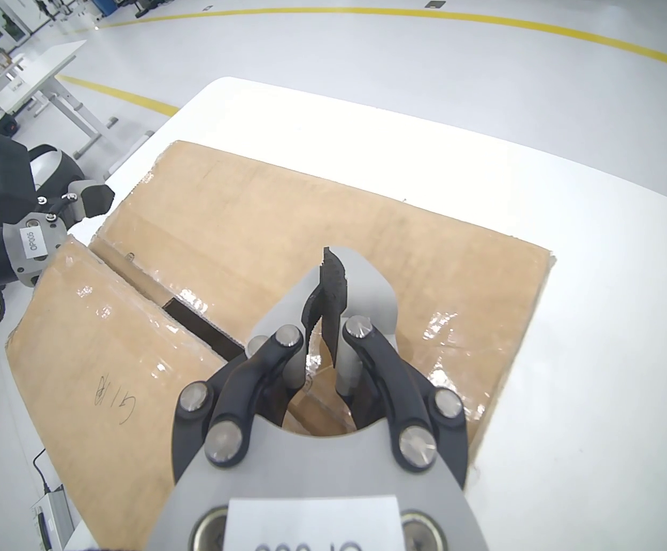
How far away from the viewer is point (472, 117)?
3.706 ft

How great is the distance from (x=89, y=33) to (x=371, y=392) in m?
6.945

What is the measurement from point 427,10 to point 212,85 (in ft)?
6.099

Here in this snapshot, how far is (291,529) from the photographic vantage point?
45 millimetres

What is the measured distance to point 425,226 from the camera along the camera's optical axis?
0.135m

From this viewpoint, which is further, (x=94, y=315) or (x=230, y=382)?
(x=94, y=315)

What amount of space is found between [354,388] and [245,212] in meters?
0.131

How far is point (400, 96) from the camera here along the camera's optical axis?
1.288 metres

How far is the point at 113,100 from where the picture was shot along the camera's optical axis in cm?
213.6

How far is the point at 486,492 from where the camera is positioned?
0.210 metres

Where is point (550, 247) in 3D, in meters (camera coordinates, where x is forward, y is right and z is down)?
(0.270, 0.234, -0.030)

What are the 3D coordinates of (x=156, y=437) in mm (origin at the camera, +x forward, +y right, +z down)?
(122, -89, 81)

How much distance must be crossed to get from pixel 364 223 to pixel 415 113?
1364 millimetres

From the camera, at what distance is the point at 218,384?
7.5 cm

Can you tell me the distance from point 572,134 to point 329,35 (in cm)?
166.7

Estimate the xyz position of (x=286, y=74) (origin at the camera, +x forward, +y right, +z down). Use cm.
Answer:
(161.2, -31.9, -133.2)

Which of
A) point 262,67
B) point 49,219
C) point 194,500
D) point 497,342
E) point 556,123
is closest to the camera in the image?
point 194,500

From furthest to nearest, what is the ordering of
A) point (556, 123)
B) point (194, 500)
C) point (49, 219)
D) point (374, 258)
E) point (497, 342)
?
1. point (556, 123)
2. point (49, 219)
3. point (374, 258)
4. point (497, 342)
5. point (194, 500)

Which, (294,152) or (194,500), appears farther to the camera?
(294,152)

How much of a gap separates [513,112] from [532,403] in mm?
1367

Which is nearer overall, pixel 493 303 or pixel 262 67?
pixel 493 303

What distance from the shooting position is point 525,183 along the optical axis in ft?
0.999

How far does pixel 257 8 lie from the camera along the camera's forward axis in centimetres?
220.4
